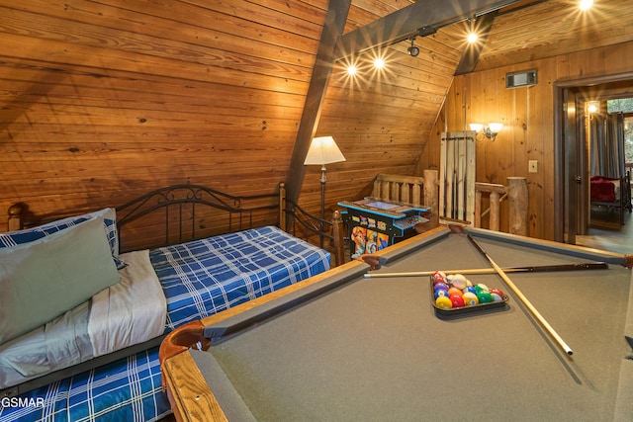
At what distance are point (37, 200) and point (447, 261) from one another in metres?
2.65

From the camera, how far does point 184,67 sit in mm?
2125

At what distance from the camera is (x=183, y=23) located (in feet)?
6.33

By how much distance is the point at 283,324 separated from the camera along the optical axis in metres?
1.04

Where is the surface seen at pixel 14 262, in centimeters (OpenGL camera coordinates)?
(-134, -23, -142)

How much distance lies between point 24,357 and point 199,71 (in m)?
1.83

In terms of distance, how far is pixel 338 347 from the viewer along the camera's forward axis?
910 millimetres

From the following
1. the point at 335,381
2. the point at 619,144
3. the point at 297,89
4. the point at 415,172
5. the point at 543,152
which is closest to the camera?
the point at 335,381

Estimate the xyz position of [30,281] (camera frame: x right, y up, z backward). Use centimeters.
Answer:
(-127, -31, -142)

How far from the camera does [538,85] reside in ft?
10.5

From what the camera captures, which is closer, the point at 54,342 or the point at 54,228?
the point at 54,342

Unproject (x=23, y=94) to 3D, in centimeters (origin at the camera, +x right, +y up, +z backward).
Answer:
(-164, 65, -179)

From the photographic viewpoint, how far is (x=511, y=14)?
3.13 m

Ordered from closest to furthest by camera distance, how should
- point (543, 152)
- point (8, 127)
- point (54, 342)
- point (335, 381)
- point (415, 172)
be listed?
point (335, 381)
point (54, 342)
point (8, 127)
point (543, 152)
point (415, 172)

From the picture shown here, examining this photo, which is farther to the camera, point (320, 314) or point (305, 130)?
point (305, 130)

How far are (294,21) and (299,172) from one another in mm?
1342

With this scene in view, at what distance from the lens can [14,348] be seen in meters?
1.29

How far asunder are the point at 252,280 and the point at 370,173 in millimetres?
2521

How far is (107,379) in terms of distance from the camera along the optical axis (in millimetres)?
1448

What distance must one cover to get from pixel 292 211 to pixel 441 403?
110 inches

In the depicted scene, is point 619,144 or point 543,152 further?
point 619,144

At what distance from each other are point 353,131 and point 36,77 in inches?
101

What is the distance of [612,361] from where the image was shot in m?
0.81
